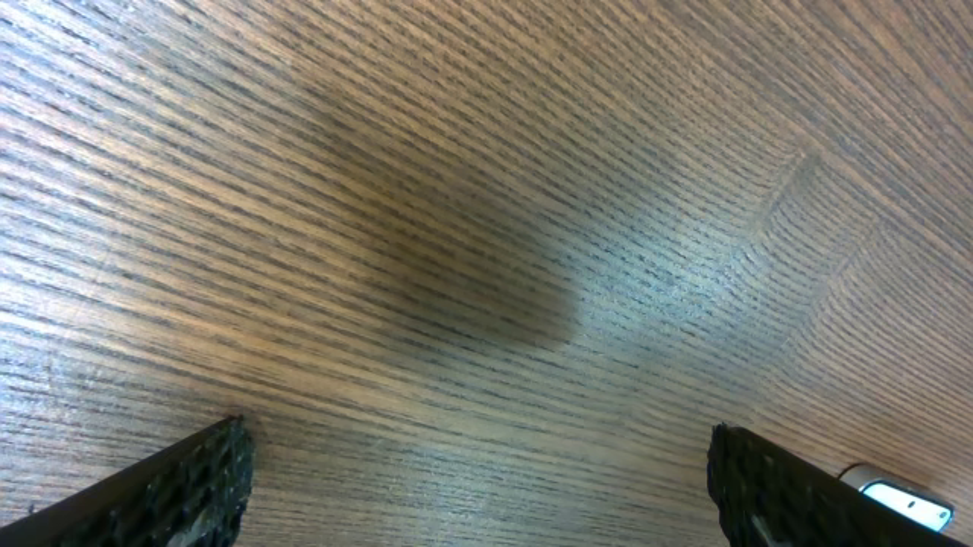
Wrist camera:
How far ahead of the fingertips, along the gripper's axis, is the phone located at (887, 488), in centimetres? 5.3 centimetres from the fingertips.
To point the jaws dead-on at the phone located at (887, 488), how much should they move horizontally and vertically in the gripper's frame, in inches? Go 5.7 inches right and 2.9 inches down.
